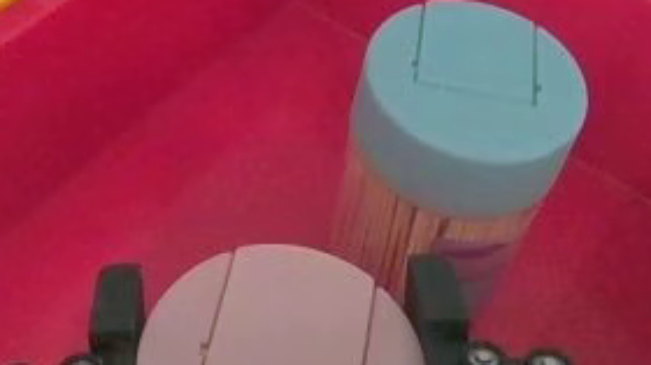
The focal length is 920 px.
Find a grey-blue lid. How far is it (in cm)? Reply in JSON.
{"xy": [473, 101], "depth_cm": 19.3}
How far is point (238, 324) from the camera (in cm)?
15.2
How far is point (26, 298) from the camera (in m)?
0.25
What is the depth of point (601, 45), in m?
0.26
